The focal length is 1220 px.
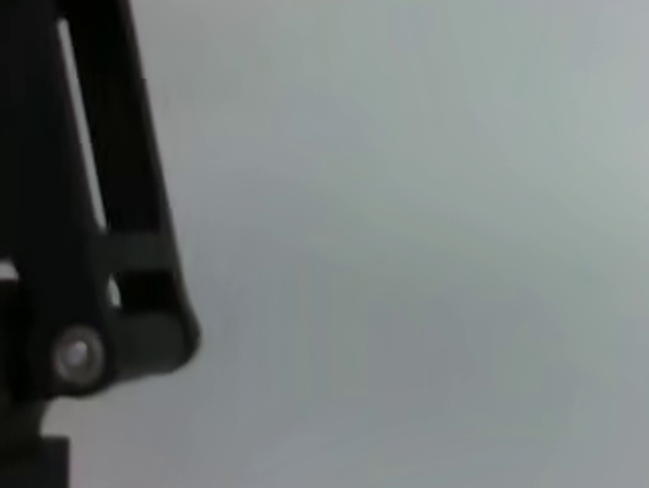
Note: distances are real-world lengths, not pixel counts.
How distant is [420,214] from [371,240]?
12mm

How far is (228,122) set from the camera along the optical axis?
26.6cm

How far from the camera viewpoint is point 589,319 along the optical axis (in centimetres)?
24.5

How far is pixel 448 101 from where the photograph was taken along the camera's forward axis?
0.269 metres

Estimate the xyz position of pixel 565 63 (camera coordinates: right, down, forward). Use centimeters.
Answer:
(5.4, -4.0, 27.4)

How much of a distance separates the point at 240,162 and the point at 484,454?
80 millimetres

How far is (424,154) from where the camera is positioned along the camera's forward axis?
263mm

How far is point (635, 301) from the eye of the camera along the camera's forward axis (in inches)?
9.72

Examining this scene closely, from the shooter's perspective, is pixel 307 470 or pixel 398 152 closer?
pixel 307 470

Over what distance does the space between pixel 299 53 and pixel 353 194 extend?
0.038 m

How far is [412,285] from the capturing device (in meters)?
0.248

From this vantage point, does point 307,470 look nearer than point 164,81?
Yes

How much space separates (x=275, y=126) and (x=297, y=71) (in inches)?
0.60

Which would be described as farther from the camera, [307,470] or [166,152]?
[166,152]

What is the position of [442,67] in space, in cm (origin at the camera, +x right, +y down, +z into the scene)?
(2.6, -3.9, 27.3)

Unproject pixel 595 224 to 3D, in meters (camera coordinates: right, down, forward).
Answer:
(0.056, -0.004, 0.255)

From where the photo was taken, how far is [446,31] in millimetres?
278

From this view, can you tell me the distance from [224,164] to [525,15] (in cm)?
7.8

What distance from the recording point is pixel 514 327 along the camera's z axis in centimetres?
24.4

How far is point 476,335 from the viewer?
0.243m

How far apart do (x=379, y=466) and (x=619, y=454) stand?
1.79 inches
